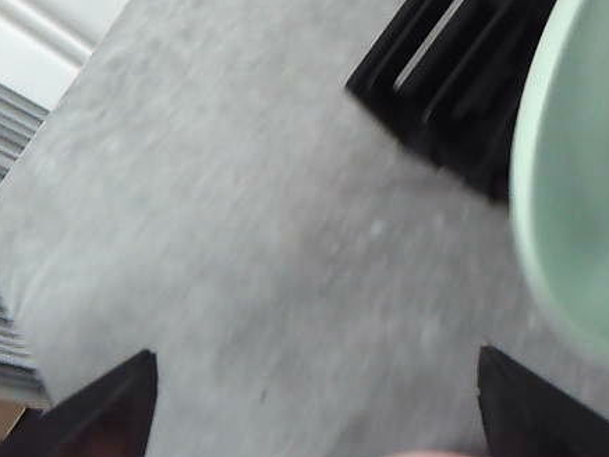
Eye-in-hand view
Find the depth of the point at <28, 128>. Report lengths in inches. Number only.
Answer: 56.8
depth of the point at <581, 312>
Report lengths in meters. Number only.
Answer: 0.235
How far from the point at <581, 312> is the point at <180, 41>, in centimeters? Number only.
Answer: 52.4
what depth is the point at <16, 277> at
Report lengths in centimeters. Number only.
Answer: 66.8
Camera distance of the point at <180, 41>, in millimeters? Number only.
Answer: 647
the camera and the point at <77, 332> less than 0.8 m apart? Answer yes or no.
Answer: yes
